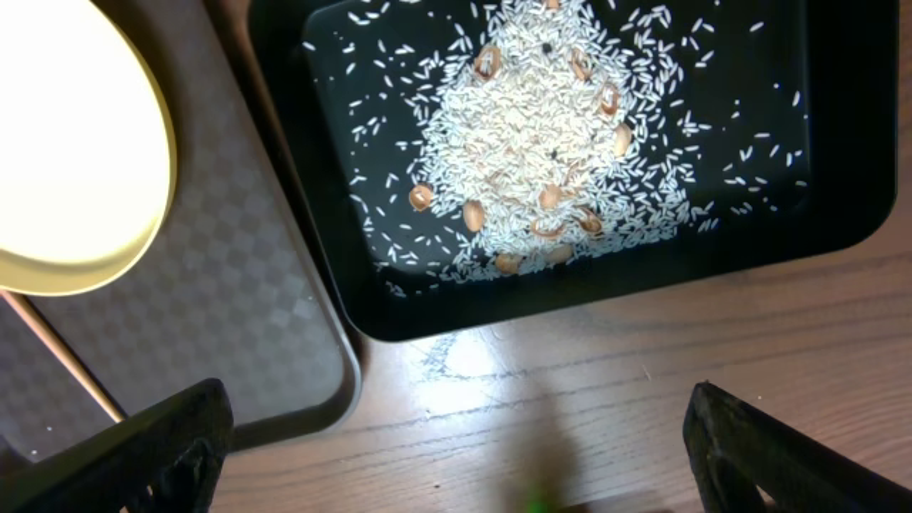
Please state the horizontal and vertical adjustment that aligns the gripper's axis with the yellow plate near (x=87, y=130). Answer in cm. 21.2 centimeters left and 2.6 centimeters up.
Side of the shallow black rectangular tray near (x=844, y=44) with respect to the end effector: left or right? Right.
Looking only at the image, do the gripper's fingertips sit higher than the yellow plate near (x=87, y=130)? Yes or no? No.
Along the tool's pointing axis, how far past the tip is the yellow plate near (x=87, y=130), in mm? ~197 millimeters.
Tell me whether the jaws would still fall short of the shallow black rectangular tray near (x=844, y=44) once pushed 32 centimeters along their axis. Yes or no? No.
